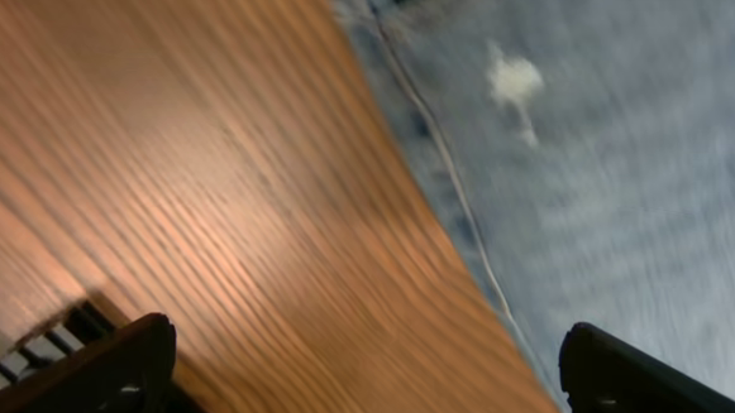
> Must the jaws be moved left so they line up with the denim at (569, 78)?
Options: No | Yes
No
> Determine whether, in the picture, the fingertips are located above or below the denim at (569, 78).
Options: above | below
below
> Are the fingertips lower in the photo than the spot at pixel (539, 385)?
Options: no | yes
no
